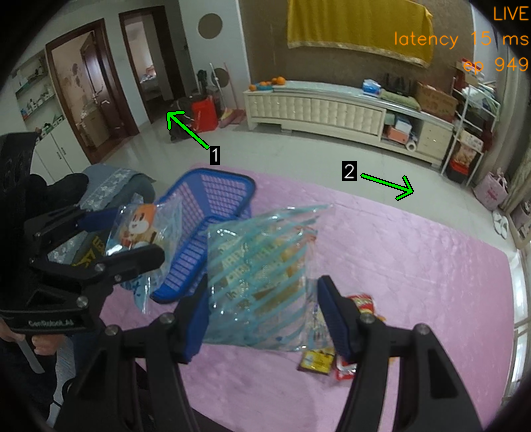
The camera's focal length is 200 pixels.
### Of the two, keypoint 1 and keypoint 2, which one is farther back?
keypoint 1

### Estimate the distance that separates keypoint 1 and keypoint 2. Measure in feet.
10.3

